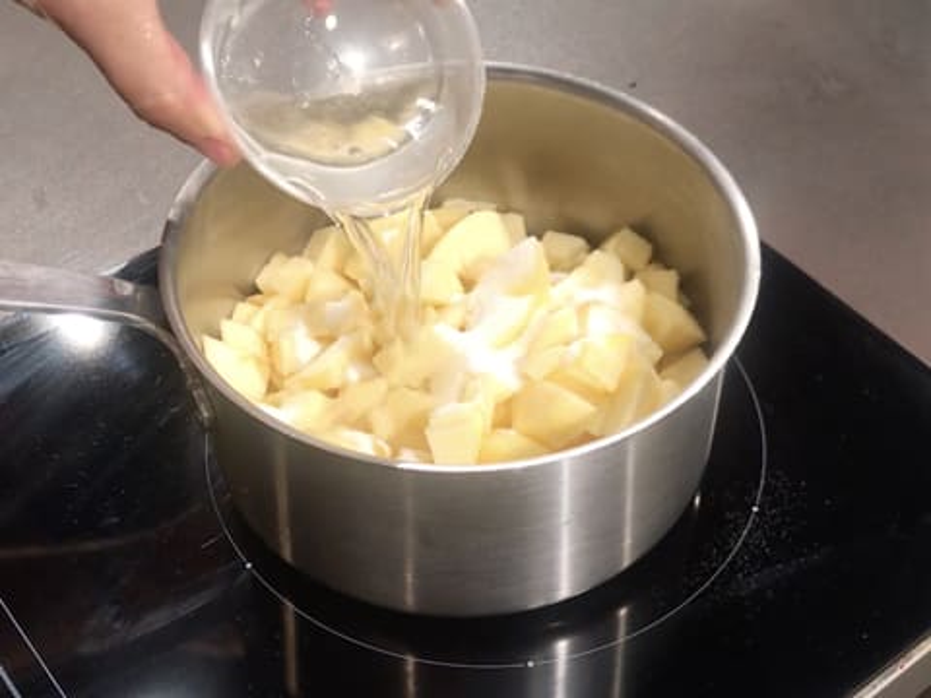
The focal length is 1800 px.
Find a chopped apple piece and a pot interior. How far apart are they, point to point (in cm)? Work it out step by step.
Chopped apple piece: at (551, 413), depth ≈ 52.1 cm
Pot interior: at (518, 173), depth ≈ 61.4 cm
Difference across the image ≈ 7.9 cm
Depth difference = 61.4 - 52.1 = 9.3 cm
Straight-line distance = √(difference across the image² + depth difference²) = √(7.9² + 9.3²) = 12.2 cm
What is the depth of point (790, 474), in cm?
55.2
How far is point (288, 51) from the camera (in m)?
0.519
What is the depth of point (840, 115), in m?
0.702
